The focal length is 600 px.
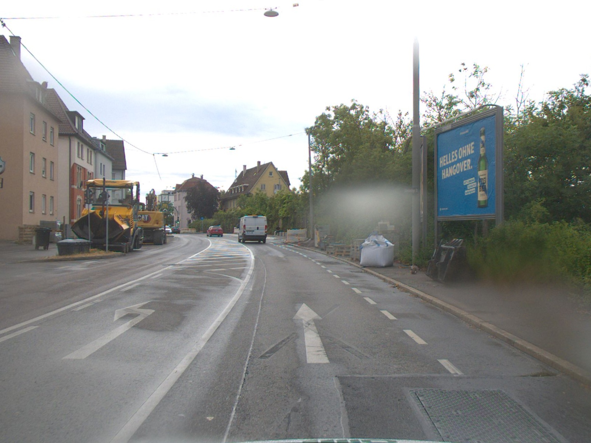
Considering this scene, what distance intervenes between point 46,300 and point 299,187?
64581 millimetres

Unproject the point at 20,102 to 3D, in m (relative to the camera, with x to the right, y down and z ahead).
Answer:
(-19.30, -7.93, 42.56)

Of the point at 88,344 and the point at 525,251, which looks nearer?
the point at 88,344

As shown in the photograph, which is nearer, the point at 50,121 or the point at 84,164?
the point at 50,121

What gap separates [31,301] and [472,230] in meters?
12.0

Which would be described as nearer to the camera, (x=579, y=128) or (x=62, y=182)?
(x=579, y=128)

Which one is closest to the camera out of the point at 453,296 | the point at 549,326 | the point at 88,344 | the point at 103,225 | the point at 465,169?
the point at 88,344

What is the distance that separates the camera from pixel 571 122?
17621mm

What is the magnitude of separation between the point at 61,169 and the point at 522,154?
50.8 meters

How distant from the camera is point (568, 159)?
673 inches

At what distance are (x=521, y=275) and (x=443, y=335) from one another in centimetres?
505

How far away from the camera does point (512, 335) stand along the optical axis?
7.93m

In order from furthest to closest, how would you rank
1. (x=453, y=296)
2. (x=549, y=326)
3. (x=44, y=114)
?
(x=44, y=114) > (x=453, y=296) > (x=549, y=326)

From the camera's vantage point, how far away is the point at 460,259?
45.2 feet

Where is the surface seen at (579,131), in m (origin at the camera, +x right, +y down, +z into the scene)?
(7.91, -2.38, 16.30)

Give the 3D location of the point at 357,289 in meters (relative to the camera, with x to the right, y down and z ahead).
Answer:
(1.47, 1.55, 14.16)

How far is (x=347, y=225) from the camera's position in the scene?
36798mm

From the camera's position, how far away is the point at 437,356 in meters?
6.93

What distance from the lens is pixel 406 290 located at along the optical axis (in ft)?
45.9

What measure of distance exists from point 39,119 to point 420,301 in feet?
137

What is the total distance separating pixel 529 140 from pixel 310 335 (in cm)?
1175

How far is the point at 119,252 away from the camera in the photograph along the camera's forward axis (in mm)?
29025

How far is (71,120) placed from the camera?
201 feet
